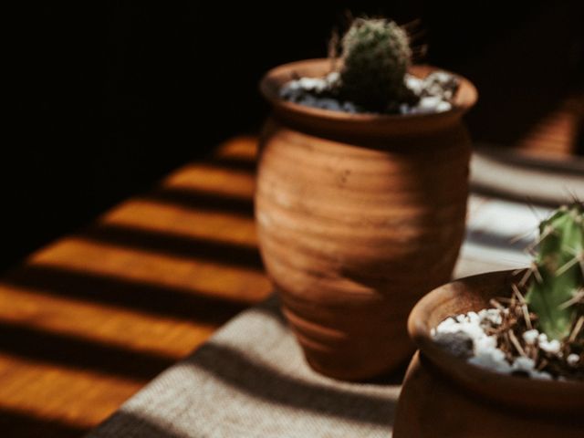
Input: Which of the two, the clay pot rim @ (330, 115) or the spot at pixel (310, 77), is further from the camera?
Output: The spot at pixel (310, 77) is further.
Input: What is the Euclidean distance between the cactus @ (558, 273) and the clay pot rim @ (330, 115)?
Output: Somewhere around 138 millimeters.
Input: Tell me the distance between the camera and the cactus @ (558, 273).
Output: 400 millimeters.
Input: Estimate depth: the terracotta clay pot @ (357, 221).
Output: Somewhere near 514 millimeters.
